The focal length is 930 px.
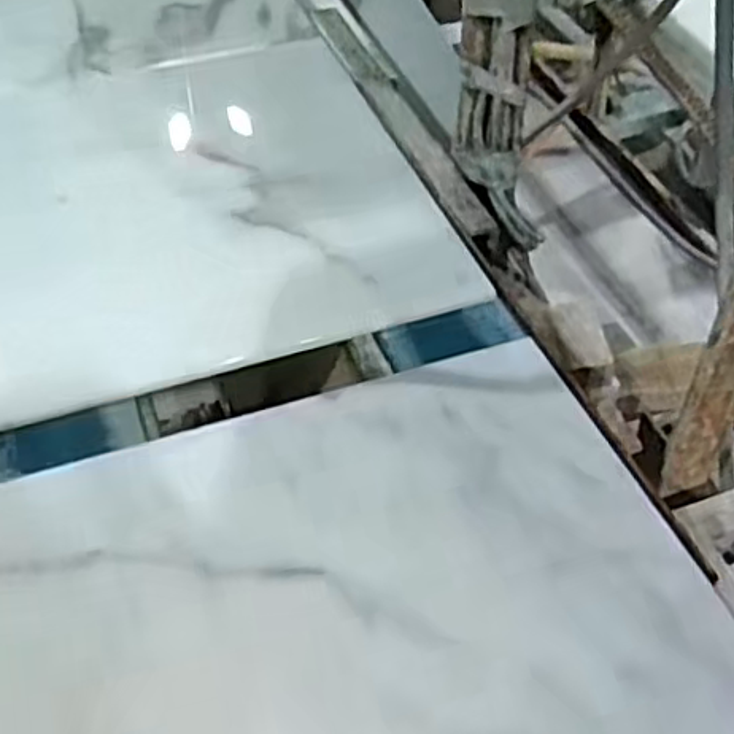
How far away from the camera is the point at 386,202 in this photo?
85.3 cm

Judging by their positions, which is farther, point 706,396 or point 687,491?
point 687,491

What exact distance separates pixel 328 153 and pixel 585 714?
0.574m

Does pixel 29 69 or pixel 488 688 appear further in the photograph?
pixel 29 69

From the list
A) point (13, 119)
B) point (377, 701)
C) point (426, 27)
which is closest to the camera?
point (377, 701)

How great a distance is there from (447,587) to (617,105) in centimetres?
153.6

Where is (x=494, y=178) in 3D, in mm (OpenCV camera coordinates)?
(130, -192, 940)

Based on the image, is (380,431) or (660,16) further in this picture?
(660,16)

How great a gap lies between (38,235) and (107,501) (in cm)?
30.3

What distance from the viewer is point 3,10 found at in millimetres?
1086

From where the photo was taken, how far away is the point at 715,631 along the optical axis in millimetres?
564

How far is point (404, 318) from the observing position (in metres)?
0.766

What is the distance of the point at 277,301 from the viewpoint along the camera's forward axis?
30.73 inches

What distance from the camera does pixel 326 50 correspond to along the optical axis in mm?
1044

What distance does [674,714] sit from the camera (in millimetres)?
533

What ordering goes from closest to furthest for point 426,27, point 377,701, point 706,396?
point 377,701 → point 706,396 → point 426,27

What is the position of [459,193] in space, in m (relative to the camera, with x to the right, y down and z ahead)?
(0.089, -0.167, 0.883)

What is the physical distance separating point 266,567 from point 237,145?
1.544 ft

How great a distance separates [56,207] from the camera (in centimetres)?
84.8

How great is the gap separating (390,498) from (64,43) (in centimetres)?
69.9

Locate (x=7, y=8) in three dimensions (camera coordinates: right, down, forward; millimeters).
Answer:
(-427, -426, 1094)

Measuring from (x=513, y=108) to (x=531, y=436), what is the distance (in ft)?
1.215

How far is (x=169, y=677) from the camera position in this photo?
54.6 cm
